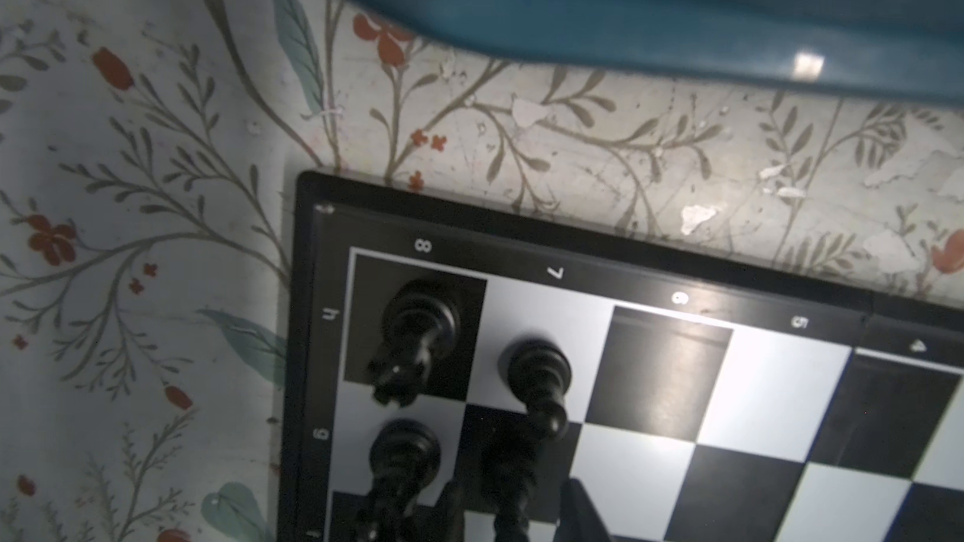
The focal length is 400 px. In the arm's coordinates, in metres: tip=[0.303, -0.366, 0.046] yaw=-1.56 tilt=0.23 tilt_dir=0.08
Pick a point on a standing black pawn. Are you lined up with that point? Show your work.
Standing black pawn: pixel (510, 510)
Spot straight below the gripper: (507, 506)
Offset right in the image ~ 0.001 m
Offset up in the image ~ -0.001 m
Image right, in the arm's axes = (cos(yaw), sin(yaw)) = (cos(-1.56), sin(-1.56)) = (0.011, -1.000)
Image up, in the arm's axes = (-sin(yaw), cos(yaw)) = (1.000, 0.011)
Move = offset right * image right + offset up * image up = 0.001 * (0.011, -1.000) + (-0.001) * (1.000, 0.011) = (-0.001, -0.001) m
New position = tip + move = (0.303, -0.366) + (-0.001, -0.001) = (0.302, -0.367) m
Length of the move = sqrt((-0.001)**2 + (-0.001)**2) = 0.001 m
Lined up (within 0.02 m)? 0.001 < 0.02, so yes
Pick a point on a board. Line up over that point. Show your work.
Board: pixel (658, 375)
Spot straight below the gripper: (507, 506)
Offset right in the image ~ 0.039 m
Offset up in the image ~ 0.025 m
Image right, in the arm's axes = (cos(yaw), sin(yaw)) = (cos(-1.56), sin(-1.56)) = (0.011, -1.000)
Image up, in the arm's axes = (-sin(yaw), cos(yaw)) = (1.000, 0.011)
Move = offset right * image right + offset up * image up = 0.039 * (0.011, -1.000) + 0.025 * (1.000, 0.011) = (0.025, -0.039) m
New position = tip + move = (0.303, -0.366) + (0.025, -0.039) = (0.328, -0.405) m
Length of the move = sqrt(0.025**2 + (-0.039)**2) = 0.046 m
Lined up already (within 0.02 m)? 0.046 >= 0.02, so no
